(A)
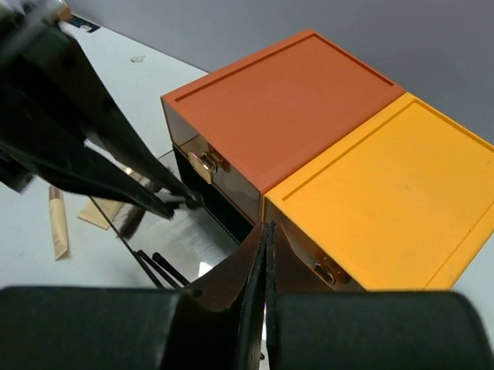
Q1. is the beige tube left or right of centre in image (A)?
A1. left

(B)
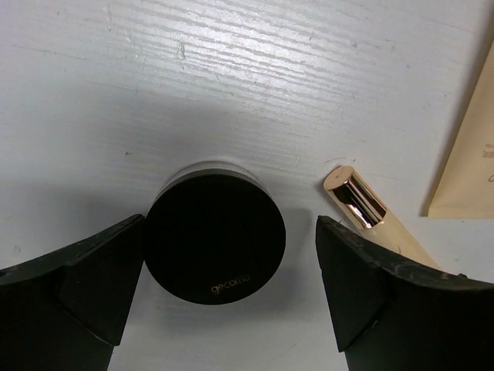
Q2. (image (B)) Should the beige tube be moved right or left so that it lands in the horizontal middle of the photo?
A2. left

